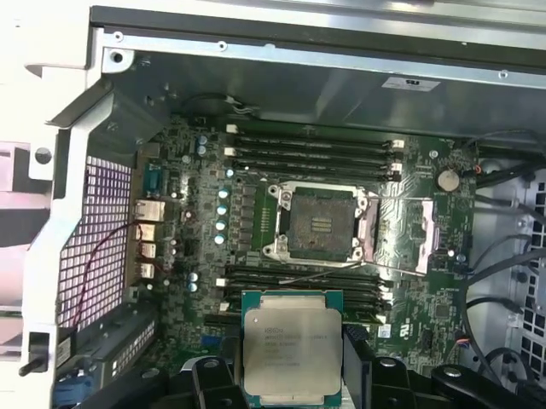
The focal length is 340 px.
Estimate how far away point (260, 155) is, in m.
0.311
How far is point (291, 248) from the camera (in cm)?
31.0
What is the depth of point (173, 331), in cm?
31.3
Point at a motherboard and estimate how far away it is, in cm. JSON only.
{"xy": [251, 204], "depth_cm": 30.8}
